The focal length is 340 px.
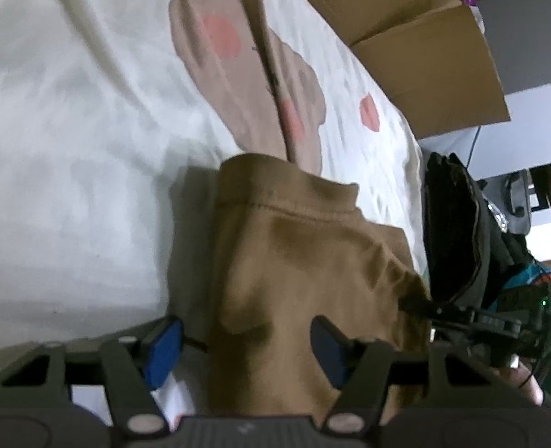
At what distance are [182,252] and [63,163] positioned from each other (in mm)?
71

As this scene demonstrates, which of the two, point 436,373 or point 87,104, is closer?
point 436,373

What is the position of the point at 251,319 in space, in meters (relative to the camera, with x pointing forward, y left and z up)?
(0.153, 0.011, -0.044)

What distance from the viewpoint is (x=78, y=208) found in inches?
4.85

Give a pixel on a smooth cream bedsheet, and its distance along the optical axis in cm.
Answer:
(34, 158), 11.0 cm

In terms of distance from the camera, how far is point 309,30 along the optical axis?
0.357m

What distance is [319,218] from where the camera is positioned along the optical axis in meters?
0.192

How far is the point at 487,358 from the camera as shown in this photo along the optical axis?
300 millimetres

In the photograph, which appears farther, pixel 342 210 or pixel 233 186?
pixel 342 210

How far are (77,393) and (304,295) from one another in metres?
0.125

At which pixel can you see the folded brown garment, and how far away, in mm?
(295,268), 181 mm

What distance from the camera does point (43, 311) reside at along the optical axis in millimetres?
102

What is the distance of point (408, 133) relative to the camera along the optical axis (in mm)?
512

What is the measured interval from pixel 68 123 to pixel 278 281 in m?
0.126

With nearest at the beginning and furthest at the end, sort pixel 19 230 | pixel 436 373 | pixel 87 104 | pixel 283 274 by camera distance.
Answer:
1. pixel 436 373
2. pixel 19 230
3. pixel 87 104
4. pixel 283 274

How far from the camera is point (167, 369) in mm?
107

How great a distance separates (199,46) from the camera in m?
0.200

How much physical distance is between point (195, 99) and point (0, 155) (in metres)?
0.119

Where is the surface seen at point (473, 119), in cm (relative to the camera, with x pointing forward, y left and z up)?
(51.1, -35.4, 18.9)
